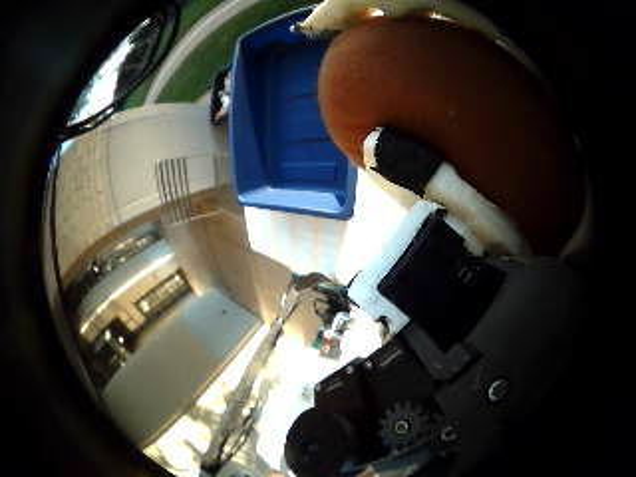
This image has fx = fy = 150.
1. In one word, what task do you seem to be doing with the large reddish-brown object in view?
Grasping
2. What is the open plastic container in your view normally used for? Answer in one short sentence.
It is normally used for holding or storing things.
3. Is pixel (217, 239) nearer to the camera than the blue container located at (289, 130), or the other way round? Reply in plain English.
The blue container located at (289, 130) is nearer the lens.
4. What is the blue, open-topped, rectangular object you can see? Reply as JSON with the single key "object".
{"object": "bin"}
